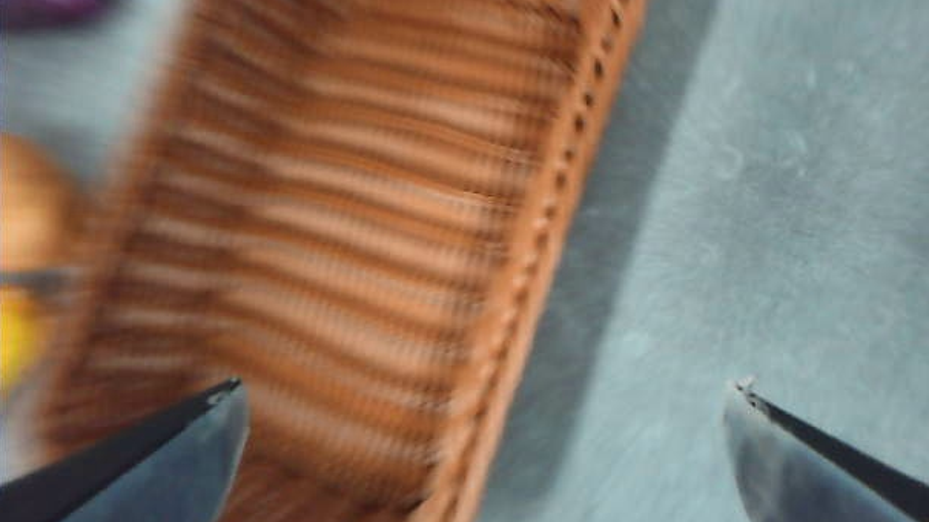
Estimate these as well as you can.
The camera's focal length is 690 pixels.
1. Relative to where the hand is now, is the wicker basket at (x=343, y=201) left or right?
Left.
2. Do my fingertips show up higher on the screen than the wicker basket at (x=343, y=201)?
No.
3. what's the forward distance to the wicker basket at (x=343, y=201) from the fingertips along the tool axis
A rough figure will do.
19 cm.
